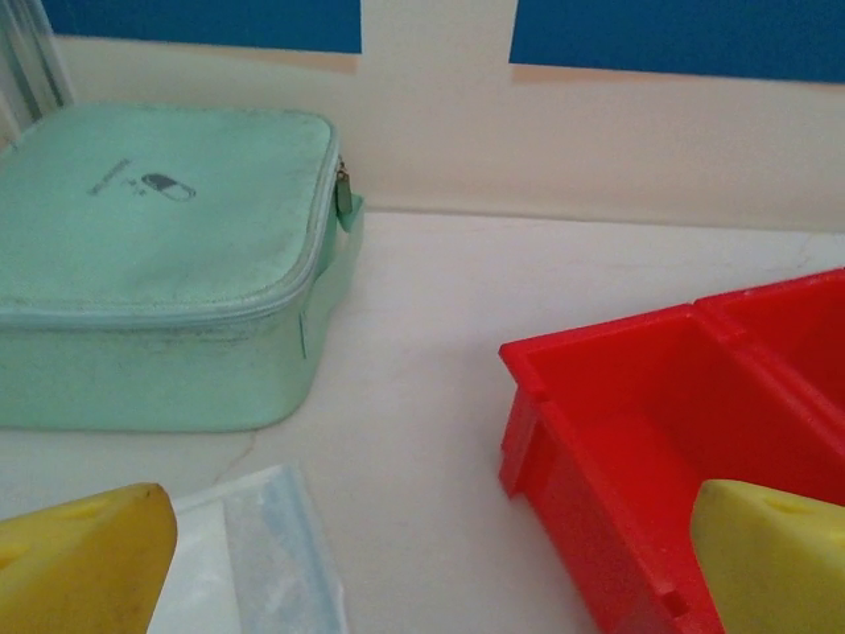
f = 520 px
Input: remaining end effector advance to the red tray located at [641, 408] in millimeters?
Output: 194
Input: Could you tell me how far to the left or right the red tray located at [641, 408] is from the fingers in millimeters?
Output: right: 131
